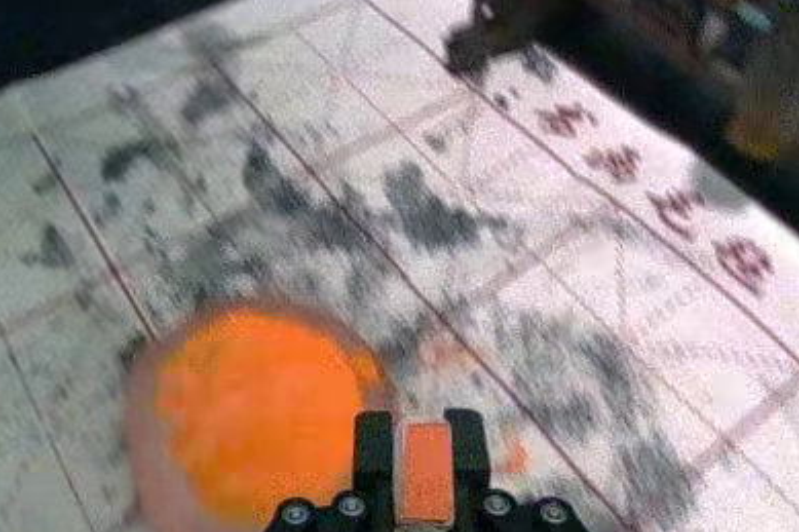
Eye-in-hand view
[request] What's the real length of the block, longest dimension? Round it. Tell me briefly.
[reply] Around 0.02 m, longest side.
